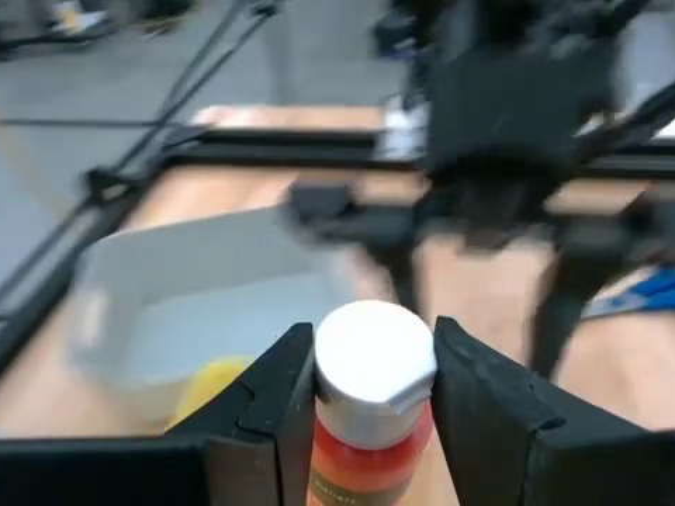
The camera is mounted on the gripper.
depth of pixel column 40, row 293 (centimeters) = 41.2
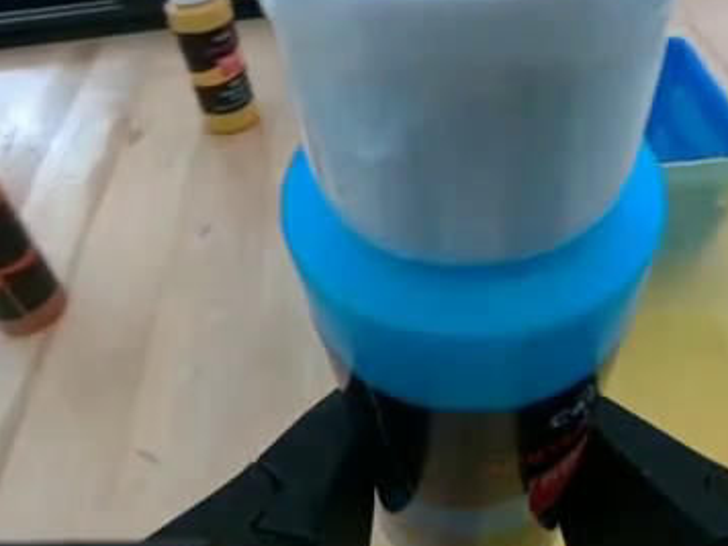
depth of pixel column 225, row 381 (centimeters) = 27.2
